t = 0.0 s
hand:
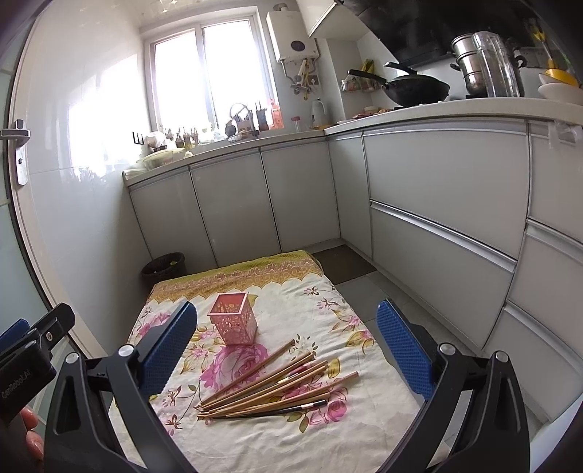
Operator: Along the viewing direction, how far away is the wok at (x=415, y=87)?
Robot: about 653 millimetres
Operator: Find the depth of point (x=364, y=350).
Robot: about 380 millimetres
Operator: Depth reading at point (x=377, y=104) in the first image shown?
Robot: about 1355 millimetres
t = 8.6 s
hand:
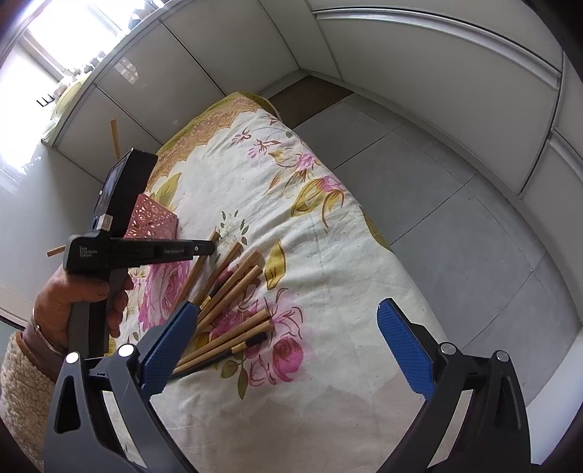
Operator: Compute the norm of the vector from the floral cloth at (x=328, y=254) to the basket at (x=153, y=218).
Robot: about 266 millimetres
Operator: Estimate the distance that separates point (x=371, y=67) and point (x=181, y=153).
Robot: about 599 millimetres
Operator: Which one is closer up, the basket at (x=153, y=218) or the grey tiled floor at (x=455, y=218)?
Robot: the basket
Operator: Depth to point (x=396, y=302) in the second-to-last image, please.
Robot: about 902 millimetres
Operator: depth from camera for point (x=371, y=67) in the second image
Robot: about 494 millimetres
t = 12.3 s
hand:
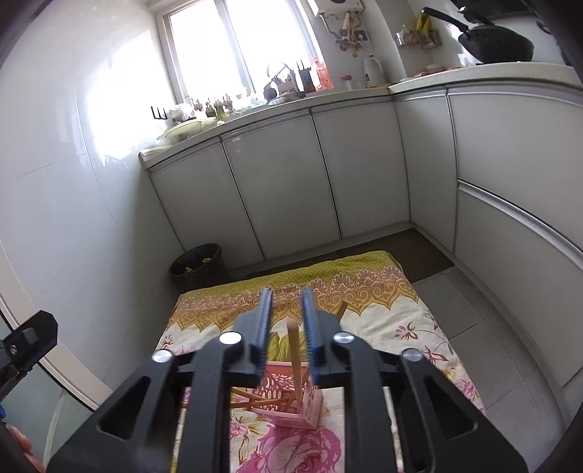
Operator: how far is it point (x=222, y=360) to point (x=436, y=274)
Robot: about 1004 millimetres
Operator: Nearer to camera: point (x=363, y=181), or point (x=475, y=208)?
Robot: point (x=475, y=208)
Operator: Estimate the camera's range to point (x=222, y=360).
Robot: about 63 millimetres
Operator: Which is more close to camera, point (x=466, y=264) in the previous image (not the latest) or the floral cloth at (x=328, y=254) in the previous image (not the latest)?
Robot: the floral cloth at (x=328, y=254) in the previous image (not the latest)
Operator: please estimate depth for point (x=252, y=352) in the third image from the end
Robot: about 439 millimetres
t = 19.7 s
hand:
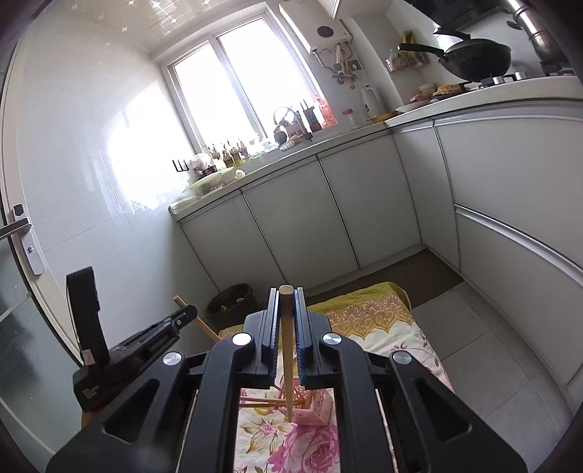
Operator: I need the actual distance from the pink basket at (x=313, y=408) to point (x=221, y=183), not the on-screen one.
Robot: about 1268 millimetres
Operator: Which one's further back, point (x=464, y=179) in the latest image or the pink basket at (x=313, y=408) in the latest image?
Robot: point (x=464, y=179) in the latest image
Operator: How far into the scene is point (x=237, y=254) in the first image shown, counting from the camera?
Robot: about 1338 millimetres
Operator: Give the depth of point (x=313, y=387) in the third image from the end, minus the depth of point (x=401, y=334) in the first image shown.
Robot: 74 millimetres
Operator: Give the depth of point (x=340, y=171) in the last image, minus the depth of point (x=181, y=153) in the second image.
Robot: 558 millimetres
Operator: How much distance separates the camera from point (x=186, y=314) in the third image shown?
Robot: about 540 millimetres
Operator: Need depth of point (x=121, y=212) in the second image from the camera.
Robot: about 152 millimetres
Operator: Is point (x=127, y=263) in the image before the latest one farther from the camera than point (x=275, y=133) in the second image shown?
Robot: yes
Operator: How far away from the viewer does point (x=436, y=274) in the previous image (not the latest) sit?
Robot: about 809 millimetres
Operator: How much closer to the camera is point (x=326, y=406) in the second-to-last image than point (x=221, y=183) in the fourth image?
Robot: 1033 millimetres
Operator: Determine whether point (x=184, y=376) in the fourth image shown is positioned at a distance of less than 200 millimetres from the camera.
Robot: yes
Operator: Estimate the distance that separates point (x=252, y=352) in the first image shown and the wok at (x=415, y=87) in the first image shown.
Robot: about 1086 millimetres
